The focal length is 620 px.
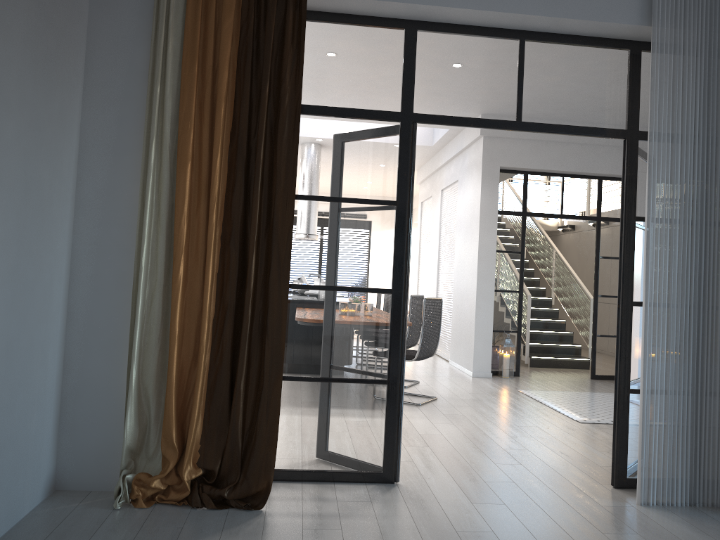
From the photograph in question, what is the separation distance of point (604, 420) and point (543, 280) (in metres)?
9.53

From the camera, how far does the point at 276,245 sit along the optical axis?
318 cm

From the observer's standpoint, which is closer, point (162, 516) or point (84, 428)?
point (162, 516)

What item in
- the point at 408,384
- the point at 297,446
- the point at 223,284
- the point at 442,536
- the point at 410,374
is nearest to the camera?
the point at 442,536

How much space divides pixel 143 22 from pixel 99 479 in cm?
241

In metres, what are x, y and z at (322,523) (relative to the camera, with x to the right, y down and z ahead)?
(-0.18, 1.27, 2.94)

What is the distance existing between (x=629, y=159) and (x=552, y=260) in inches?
290

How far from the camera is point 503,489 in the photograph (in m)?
3.58

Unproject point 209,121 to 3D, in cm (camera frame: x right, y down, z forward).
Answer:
(-79, -69, 325)

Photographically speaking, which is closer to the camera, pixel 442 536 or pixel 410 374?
pixel 442 536

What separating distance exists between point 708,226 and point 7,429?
3685mm

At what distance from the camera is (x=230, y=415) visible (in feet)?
10.3

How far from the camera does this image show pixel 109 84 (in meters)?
3.29

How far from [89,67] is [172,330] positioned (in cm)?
146

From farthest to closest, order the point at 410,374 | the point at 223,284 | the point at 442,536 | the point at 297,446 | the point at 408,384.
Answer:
1. the point at 410,374
2. the point at 408,384
3. the point at 297,446
4. the point at 223,284
5. the point at 442,536

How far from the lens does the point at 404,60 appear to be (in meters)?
3.66

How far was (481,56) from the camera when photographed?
3720 millimetres

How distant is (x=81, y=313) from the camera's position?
127 inches

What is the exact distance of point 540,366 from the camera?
30.1 ft

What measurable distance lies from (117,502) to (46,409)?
1.87ft

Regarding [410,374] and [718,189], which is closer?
[718,189]

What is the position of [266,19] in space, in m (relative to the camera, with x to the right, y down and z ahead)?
(-0.50, -1.24, 3.31)

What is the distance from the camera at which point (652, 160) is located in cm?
352
